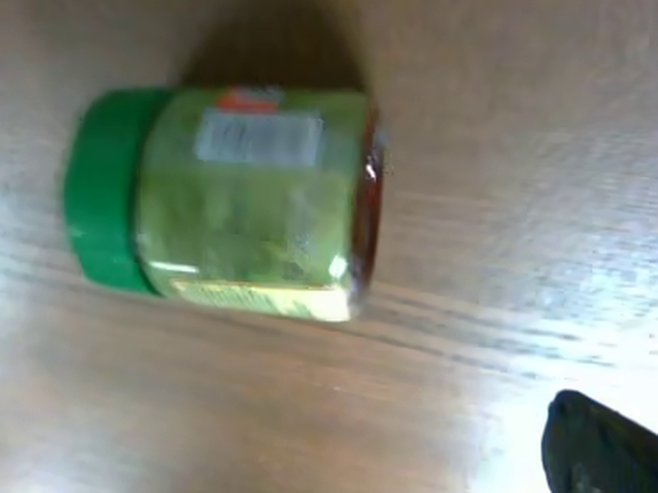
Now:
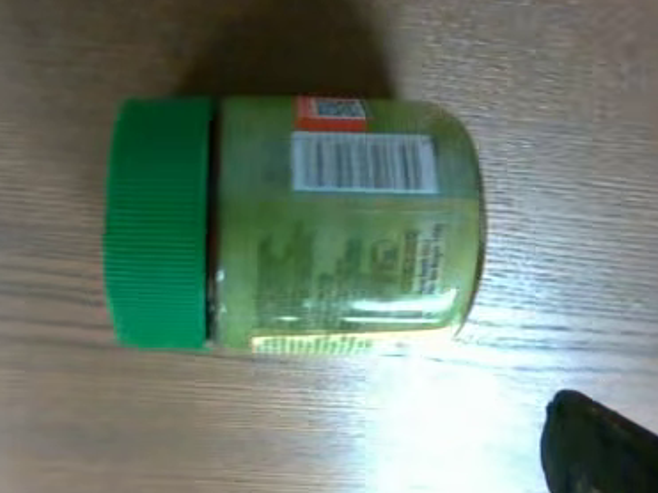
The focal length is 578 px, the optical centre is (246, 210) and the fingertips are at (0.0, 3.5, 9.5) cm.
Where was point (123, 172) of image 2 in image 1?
[82, 145]
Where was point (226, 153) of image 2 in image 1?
[155, 131]
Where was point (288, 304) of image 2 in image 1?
[190, 254]
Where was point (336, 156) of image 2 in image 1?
[238, 134]
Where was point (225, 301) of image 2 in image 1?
[148, 251]
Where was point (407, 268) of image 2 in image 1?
[283, 230]
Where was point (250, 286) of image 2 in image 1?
[161, 238]
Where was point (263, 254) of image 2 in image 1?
[171, 212]
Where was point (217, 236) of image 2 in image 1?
[138, 196]
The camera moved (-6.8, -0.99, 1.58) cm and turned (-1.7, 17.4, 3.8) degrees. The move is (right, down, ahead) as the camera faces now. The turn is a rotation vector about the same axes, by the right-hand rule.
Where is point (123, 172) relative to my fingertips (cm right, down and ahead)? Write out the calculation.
Same point in image 1: (82, 145)
Lens distortion: small
With the camera's turn undone = (82, 145) rotated by (1.7, -17.4, -3.8) degrees = (-139, 135)
Shift in x = -139 - 123 = -262 px
Pixels from centre = -139 - 246 = -385 px
Depth = (focal length * move right - pixels from centre * move ahead) / shift = (578 * (-6.8) - (-385) * 1.58) / (-262) = (-3930.4 - (-608.3)) / (-262) = -3322.1 / (-262) = 12.7 cm
Right of the camera = (x - centre x) * depth / focal length = (123 - 246) * 12.7 / 578 = -2.7 cm
Down from the camera = (y - centre y) * depth / focal length = (172 - 210) * 12.7 / 578 = -0.8 cm
From the fingertips = (right, down, depth) - fingertips = (-2.7, -0.8, 12.7) - (0.0, 3.5, 9.5) = (-2.7, -4.3, 3.2) cm
Between the fingers? no
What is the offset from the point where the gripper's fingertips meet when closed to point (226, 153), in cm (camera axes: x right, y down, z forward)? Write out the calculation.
Same point in image 1: (155, 131)
Lens distortion: small
With the camera's turn undone = (155, 131) rotated by (1.7, -17.4, -3.8) degrees = (-48, 117)
Shift in x = -48 - 226 = -274 px
Pixels from centre = -48 - 246 = -294 px
Depth = (focal length * move right - pixels from centre * move ahead) / shift = (578 * (-6.8) - (-294) * 1.58) / (-274) = (-3930.4 - (-464.52)) / (-274) = -3465.88 / (-274) = 12.6 cm
Right of the camera = (x - centre x) * depth / focal length = (226 - 246) * 12.6 / 578 = -0.4 cm
Down from the camera = (y - centre y) * depth / focal length = (153 - 210) * 12.6 / 578 = -1.2 cm
From the fingertips = (right, down, depth) - fingertips = (-0.4, -1.2, 12.6) - (0.0, 3.5, 9.5) = (-0.4, -4.7, 3.1) cm
Between the fingers? no
